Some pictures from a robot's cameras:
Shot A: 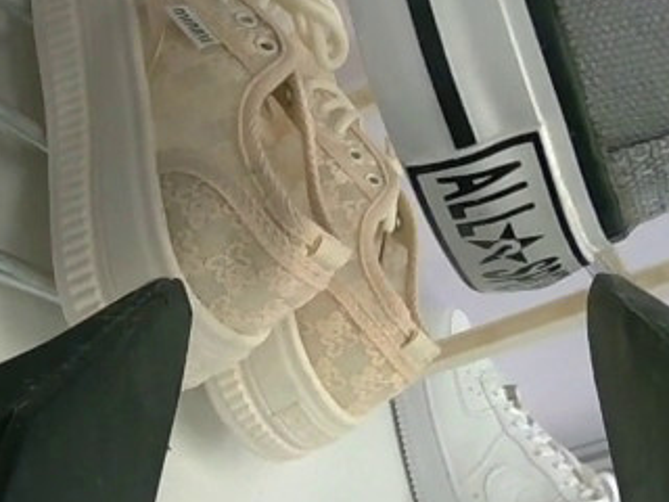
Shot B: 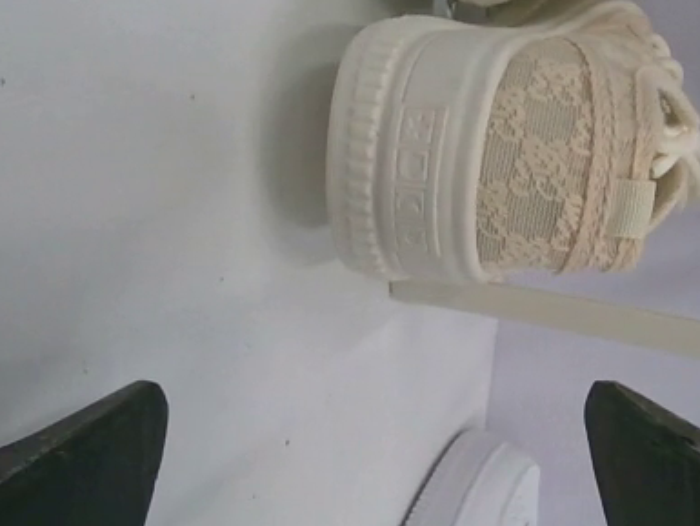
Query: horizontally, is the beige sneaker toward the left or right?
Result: right
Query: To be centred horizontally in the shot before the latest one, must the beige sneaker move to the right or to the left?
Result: right
